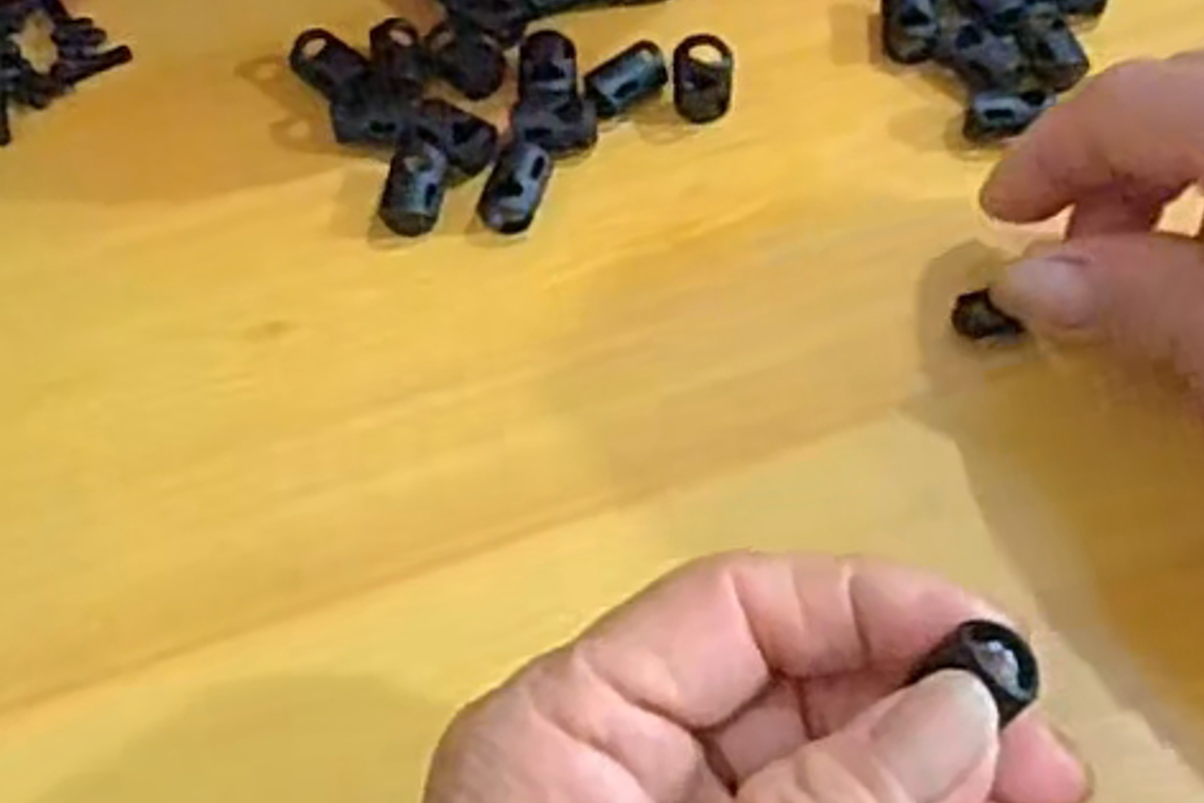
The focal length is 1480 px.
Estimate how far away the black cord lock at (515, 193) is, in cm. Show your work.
Edge pixels: (532, 141), (498, 235)
Real size ≈ 2.3 cm
Size in the image = √((532 - 498)² + (235 - 141)²) = 100 px
Distance = focal length × real size / size in the image = 1480 × 2.3 / 100 = 34.0 cm
